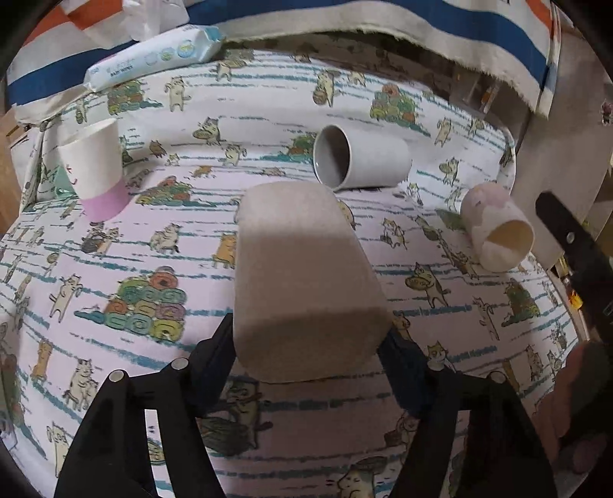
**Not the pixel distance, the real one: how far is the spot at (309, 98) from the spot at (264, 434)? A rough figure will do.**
332 mm

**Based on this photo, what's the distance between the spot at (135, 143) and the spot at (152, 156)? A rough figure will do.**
38 mm

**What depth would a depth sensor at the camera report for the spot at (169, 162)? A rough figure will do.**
295 mm

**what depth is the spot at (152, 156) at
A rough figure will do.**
284 mm

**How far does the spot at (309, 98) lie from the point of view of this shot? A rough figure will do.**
249 mm

